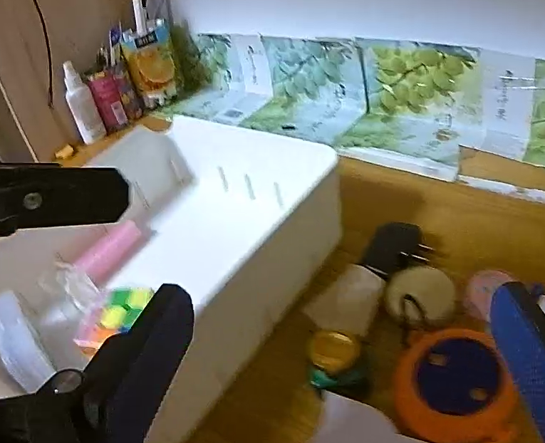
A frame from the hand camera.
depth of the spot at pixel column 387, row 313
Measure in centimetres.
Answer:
It's about 31.3 cm away.
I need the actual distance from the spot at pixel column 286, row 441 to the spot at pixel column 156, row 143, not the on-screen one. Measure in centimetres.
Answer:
Close to 33.9 cm.
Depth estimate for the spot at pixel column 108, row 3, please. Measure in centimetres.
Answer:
It's about 63.4 cm away.
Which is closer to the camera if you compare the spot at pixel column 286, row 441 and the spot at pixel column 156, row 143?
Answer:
The closer one is the spot at pixel column 286, row 441.
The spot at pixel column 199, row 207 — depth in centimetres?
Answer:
I'd say 46.9 cm.
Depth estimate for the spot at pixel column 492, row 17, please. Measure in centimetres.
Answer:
Its depth is about 36.2 cm.
